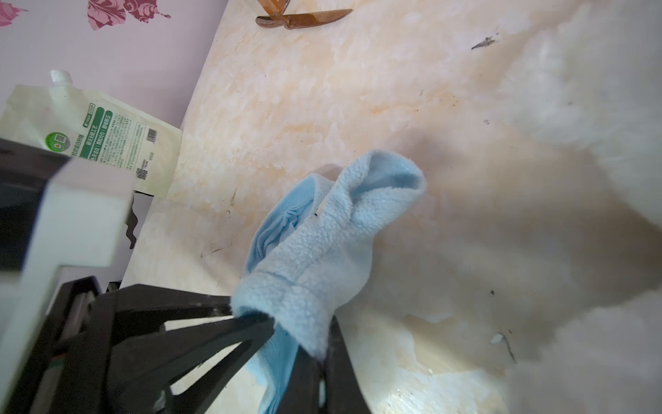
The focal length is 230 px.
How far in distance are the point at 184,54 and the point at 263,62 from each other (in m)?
0.312

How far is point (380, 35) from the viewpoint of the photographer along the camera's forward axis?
0.228 m

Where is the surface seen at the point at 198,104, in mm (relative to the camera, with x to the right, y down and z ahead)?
(-248, -174, 470)

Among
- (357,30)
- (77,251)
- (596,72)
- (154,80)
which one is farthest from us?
(154,80)

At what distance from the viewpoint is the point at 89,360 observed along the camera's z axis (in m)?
0.096

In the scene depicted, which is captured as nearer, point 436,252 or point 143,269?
point 436,252

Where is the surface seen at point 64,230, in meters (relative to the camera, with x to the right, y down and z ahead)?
(-0.081, 0.010, 0.073)

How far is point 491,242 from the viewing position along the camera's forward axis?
13.5 cm

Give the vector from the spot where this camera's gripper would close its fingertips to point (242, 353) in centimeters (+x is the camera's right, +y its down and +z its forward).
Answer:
(-4.6, 3.8, 4.6)

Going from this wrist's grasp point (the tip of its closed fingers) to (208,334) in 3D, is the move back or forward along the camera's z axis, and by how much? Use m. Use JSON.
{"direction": "forward", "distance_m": 0.026}

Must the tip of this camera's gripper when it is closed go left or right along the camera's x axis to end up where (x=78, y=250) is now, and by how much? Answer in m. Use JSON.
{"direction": "left", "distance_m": 0.079}

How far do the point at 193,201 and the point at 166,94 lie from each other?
30.2 cm

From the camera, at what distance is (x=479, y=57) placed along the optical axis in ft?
0.546

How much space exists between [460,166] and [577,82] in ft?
0.231

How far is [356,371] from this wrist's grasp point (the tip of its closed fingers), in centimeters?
9.5

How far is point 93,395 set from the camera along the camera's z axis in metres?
0.086

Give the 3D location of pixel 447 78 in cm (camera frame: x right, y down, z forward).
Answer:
(9.6, -8.4, 17.6)

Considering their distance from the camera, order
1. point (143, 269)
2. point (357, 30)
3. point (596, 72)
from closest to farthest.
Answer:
1. point (596, 72)
2. point (357, 30)
3. point (143, 269)

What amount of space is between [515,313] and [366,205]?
9.6 cm

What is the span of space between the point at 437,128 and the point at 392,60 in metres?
0.082

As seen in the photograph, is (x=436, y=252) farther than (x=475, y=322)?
Yes

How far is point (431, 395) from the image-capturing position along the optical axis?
134 mm

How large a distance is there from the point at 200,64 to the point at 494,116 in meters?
0.621

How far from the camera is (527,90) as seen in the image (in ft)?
0.472

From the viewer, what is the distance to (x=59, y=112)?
13.42 inches

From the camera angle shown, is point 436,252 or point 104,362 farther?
point 436,252

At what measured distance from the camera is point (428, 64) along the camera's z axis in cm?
18.9
